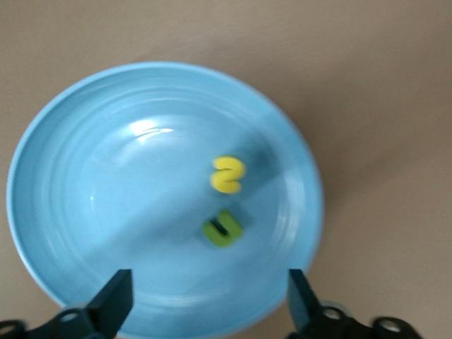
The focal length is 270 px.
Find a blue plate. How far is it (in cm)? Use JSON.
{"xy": [111, 192], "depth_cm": 18.6}
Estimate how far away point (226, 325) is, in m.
0.205
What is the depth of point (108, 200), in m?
0.187
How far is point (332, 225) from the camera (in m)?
0.209
